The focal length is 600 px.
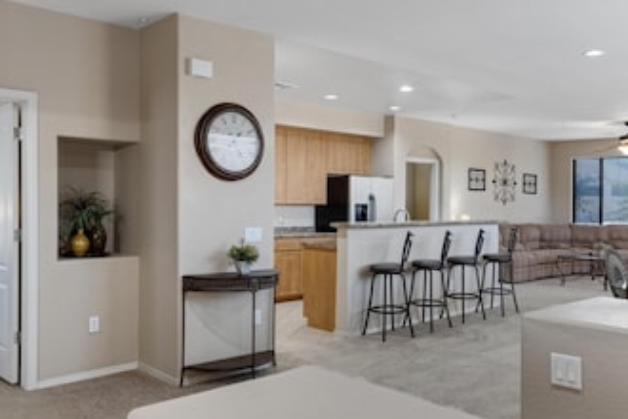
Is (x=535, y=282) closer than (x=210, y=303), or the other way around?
(x=210, y=303)

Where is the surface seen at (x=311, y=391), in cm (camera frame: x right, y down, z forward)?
(0, 38, 124)

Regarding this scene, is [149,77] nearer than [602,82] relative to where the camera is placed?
Yes

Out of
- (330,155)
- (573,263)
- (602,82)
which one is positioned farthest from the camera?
(573,263)

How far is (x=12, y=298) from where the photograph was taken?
4.50 metres

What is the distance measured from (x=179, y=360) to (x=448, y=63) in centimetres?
357

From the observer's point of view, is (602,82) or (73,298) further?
(602,82)

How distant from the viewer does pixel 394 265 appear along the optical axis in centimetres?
588

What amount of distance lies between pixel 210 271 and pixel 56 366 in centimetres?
125

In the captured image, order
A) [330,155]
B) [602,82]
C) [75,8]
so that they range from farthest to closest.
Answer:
[330,155], [602,82], [75,8]

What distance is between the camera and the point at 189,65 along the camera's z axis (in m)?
4.40

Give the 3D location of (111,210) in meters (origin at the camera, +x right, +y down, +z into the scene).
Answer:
(-1.65, 0.01, 5.14)

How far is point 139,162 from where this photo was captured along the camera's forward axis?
4827 mm

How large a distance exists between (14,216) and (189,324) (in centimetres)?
146

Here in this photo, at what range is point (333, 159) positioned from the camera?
891 cm

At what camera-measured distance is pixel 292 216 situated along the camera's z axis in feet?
28.8

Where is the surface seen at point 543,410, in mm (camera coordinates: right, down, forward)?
(821, 716, 2047)

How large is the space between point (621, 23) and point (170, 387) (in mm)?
4242

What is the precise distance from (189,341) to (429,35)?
299 cm

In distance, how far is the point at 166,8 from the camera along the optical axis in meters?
4.29

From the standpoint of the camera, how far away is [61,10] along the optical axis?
175 inches

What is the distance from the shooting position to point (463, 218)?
1012cm

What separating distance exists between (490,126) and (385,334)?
18.4ft
